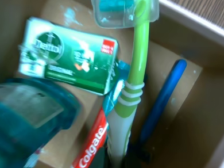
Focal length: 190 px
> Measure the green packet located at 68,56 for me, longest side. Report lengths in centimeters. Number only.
8.9
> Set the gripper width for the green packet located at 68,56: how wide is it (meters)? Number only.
0.049
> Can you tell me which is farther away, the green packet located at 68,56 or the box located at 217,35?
green packet
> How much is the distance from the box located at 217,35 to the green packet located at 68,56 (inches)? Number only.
4.8
